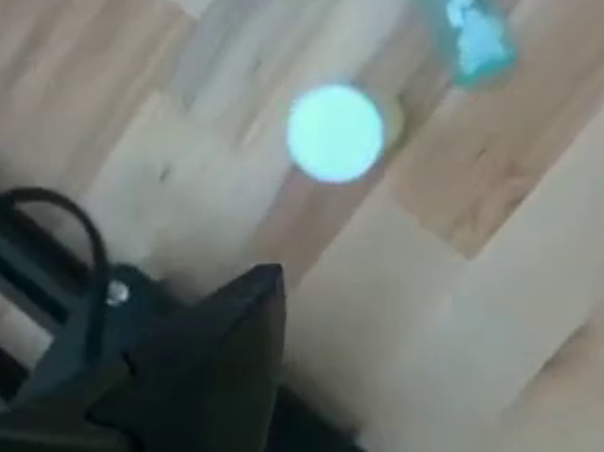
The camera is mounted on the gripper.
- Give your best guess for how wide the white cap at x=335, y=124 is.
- Best guess: 2.7 centimeters.
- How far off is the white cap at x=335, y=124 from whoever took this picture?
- Close to 17.9 centimeters.
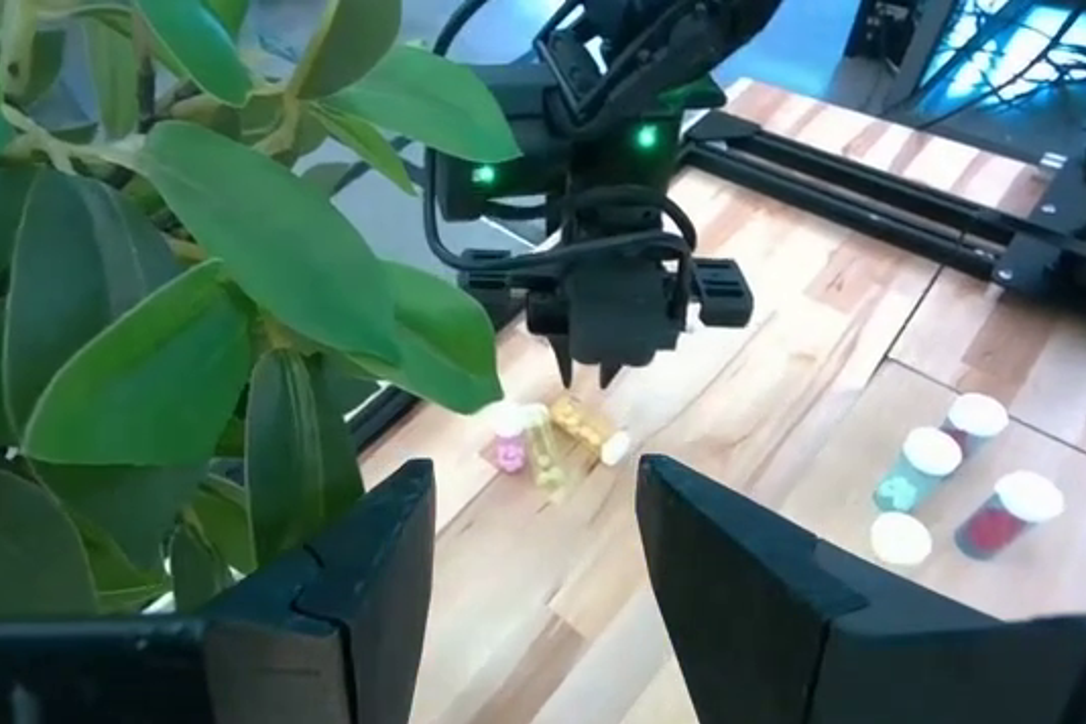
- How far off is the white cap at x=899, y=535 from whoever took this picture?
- Close to 34.0 centimeters.
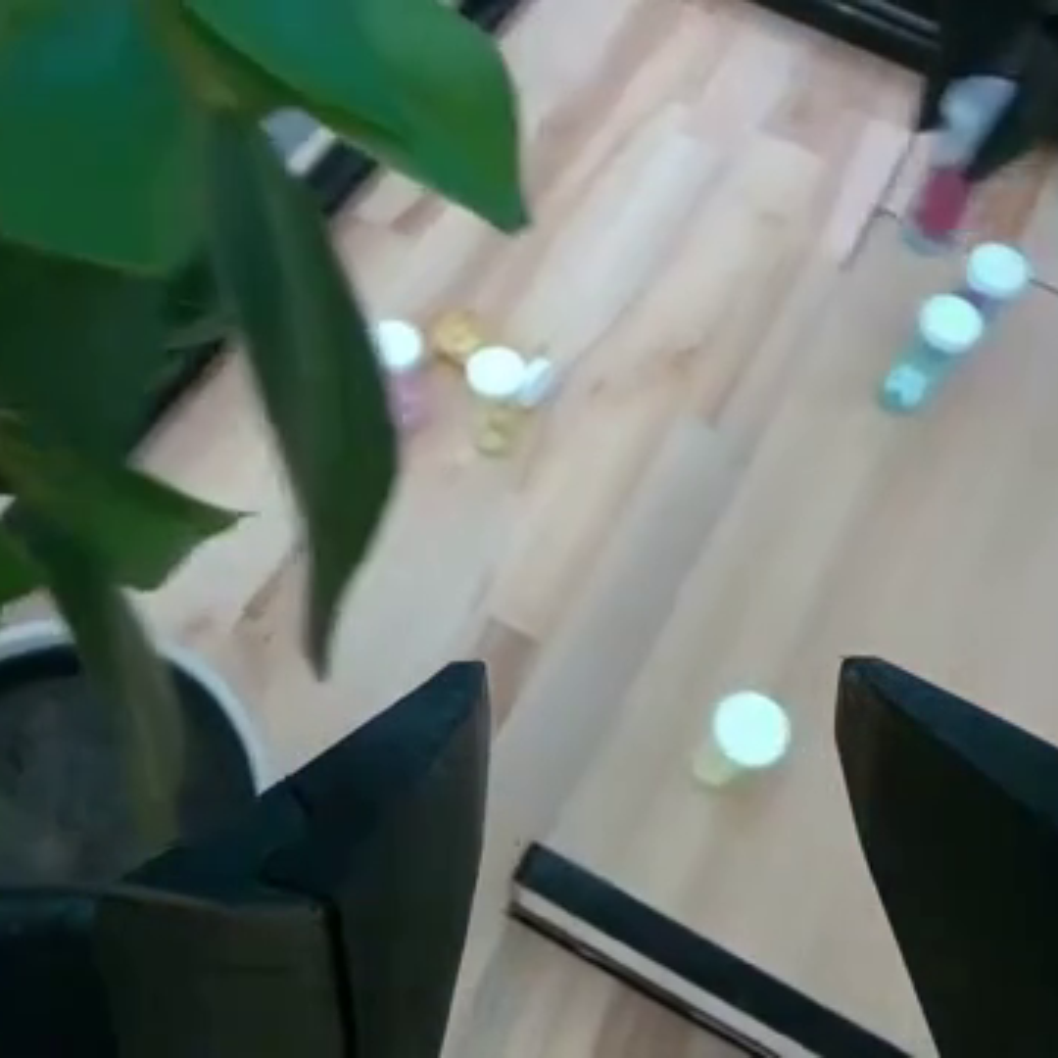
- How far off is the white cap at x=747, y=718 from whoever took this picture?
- Close to 33.3 centimeters.
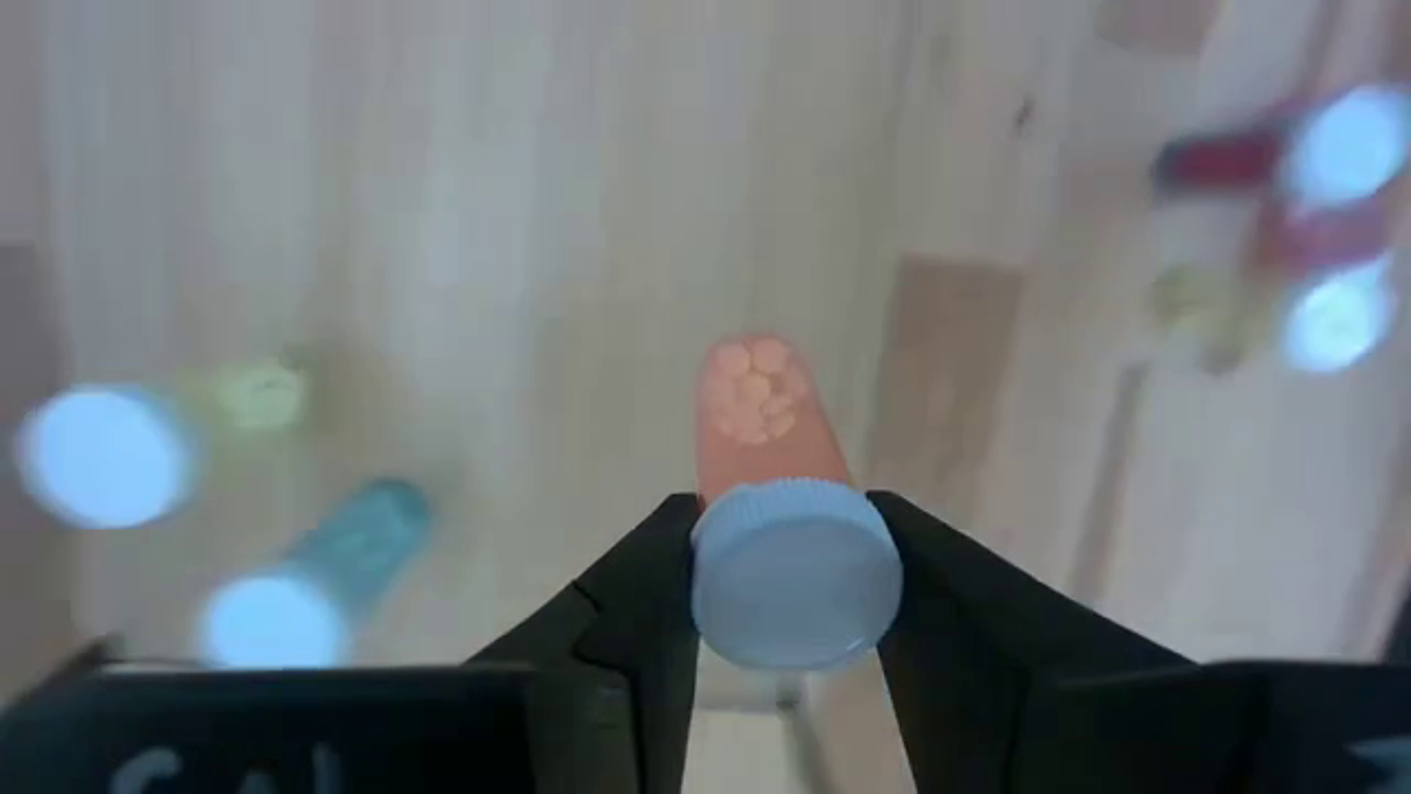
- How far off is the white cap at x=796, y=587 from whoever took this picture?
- Close to 8.5 centimeters.
